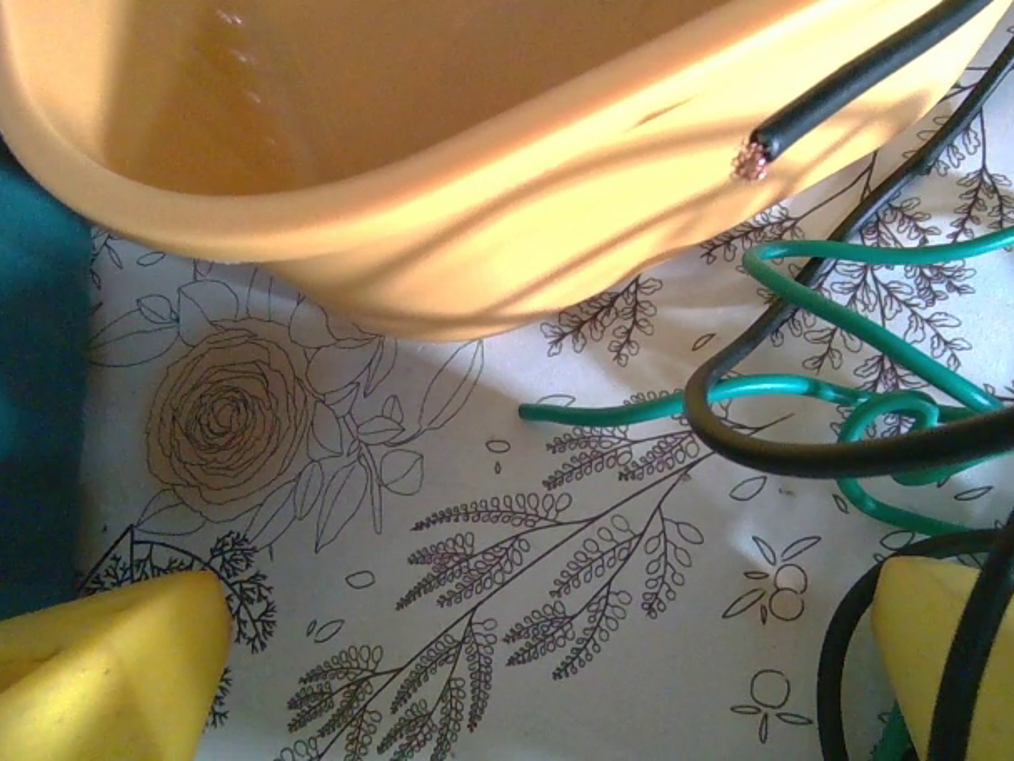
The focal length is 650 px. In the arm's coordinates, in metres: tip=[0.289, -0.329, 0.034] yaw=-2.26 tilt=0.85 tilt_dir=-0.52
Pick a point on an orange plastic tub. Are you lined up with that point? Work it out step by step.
Orange plastic tub: pixel (451, 144)
Where the gripper would land if it went straight down: (566, 602)
Gap right in the image ≈ 0.000 m
Gap up in the image ≈ 0.039 m
Image right, in the arm's axes = (cos(yaw), sin(yaw)) = (cos(-2.26), sin(-2.26)) = (-0.636, -0.772)
Image up, in the arm's axes = (-sin(yaw), cos(yaw)) = (0.772, -0.636)
Move = gap right × image right + gap up × image up = 0.000 × (-0.636, -0.772) + 0.039 × (0.772, -0.636) = (0.030, -0.025) m
Goal = tip + move = (0.289, -0.329) + (0.030, -0.025) = (0.319, -0.354) m
Distance to move = √(0.030² + (-0.025)²) = 0.039 m
Lined up (within 0.02 m)? 0.039 ≥ 0.02, so no
